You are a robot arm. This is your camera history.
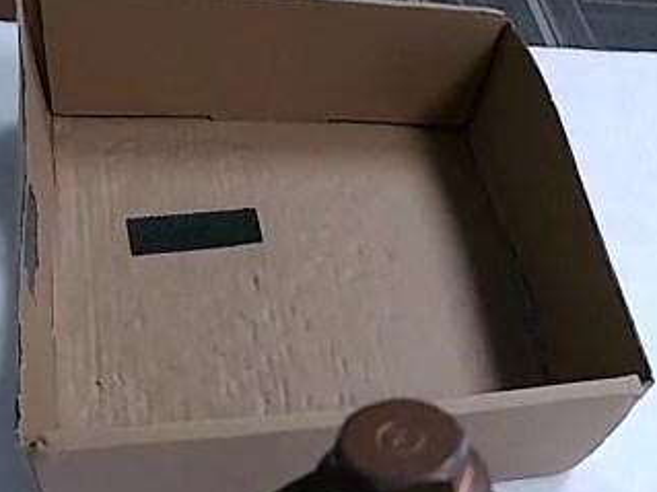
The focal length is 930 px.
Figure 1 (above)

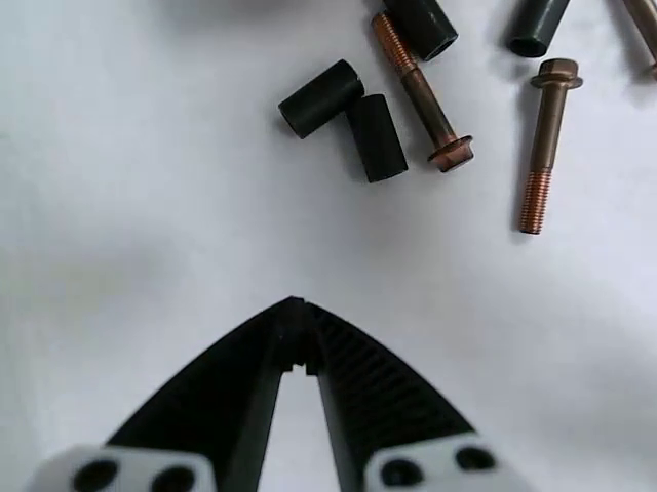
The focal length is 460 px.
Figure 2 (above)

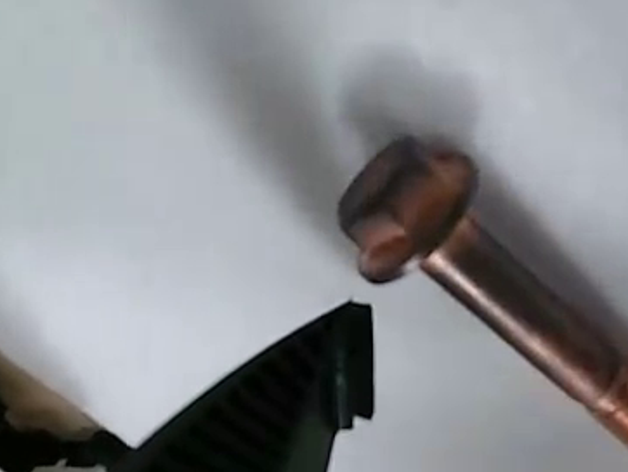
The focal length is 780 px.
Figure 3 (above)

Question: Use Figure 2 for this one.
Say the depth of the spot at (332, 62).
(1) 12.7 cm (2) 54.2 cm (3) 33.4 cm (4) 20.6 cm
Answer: 4

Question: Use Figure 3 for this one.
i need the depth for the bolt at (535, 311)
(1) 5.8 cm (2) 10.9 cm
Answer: 2

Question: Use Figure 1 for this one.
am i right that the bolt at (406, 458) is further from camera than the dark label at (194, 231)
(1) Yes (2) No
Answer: 2

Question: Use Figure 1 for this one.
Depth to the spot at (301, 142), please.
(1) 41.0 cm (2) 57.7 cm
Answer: 1

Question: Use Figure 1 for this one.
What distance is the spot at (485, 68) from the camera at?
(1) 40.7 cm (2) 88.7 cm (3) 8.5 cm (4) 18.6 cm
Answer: 1

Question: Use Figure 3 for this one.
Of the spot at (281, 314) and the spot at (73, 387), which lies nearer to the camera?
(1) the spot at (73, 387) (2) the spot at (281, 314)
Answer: 2

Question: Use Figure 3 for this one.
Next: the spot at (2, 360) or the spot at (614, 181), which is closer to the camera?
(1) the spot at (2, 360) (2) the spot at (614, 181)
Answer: 2

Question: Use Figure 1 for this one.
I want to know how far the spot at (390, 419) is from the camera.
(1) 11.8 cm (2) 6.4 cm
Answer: 1

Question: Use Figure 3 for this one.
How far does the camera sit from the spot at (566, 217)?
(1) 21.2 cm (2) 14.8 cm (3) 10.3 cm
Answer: 3

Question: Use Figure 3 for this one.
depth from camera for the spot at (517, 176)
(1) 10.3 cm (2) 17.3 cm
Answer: 1

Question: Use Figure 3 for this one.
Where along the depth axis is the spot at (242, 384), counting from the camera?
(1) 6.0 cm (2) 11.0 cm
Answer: 2

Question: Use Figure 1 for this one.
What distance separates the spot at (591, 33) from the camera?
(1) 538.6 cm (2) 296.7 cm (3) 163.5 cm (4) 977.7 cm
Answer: 3

